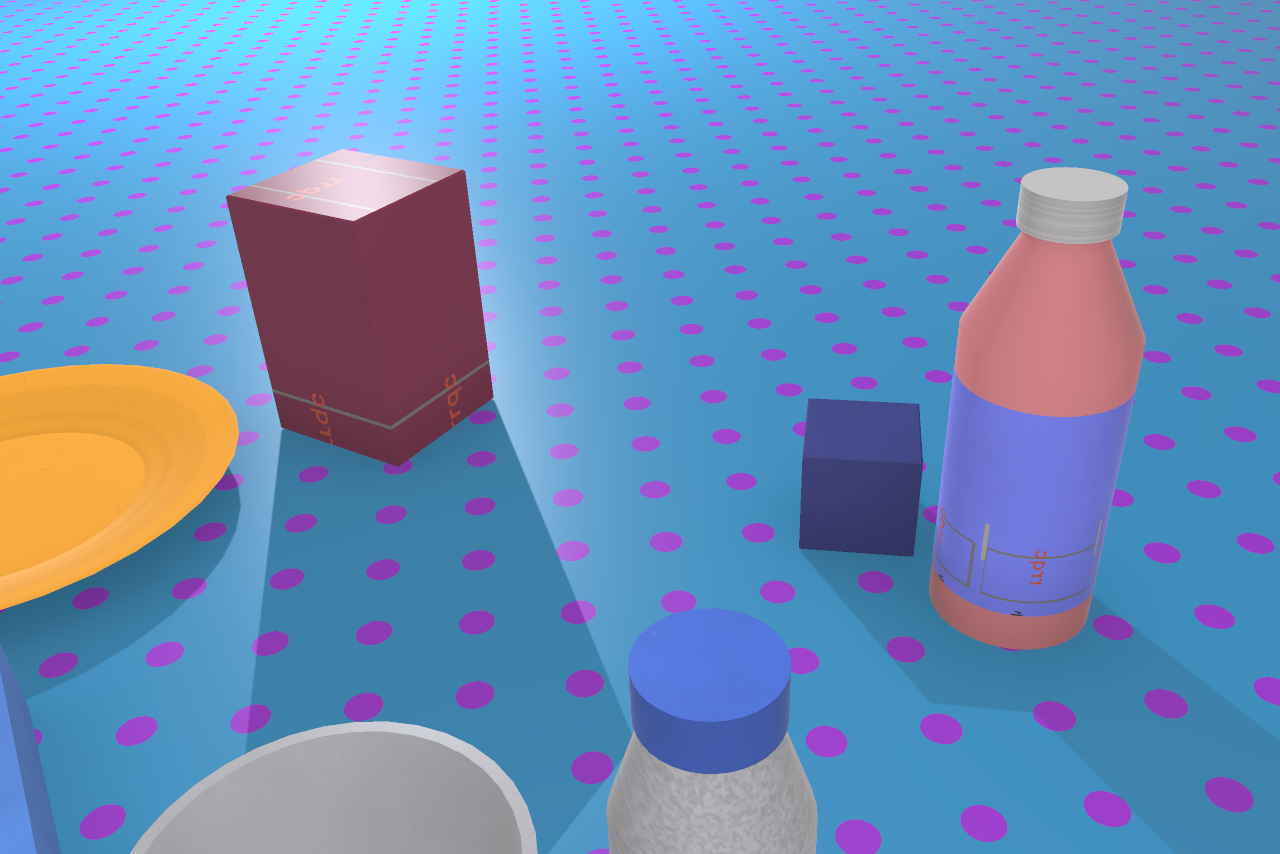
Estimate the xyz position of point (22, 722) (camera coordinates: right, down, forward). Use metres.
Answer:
(-0.195, 0.093, 0.357)

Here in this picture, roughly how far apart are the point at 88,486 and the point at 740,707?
401mm

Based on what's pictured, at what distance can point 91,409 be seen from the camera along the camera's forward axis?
0.550 m

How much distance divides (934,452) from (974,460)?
136 mm

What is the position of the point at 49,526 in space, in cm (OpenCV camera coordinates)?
(-24.8, 4.2, 47.6)

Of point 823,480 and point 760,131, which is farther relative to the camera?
point 760,131

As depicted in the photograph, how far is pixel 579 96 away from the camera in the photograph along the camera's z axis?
3.397 ft

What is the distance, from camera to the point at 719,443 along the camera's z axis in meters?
0.517

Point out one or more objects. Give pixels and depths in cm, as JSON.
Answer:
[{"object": "box", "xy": [366, 300], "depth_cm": 46.8}, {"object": "bottle", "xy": [1038, 419], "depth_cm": 34.7}]

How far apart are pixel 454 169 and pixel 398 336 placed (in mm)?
79

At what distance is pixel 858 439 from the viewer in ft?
1.419

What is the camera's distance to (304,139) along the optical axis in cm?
95.6

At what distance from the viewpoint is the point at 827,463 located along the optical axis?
424 mm

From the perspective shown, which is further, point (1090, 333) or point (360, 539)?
point (360, 539)

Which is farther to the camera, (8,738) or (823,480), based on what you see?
(823,480)

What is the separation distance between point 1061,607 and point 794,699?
97 millimetres

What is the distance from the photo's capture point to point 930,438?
51.3cm

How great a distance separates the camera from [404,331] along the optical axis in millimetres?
492
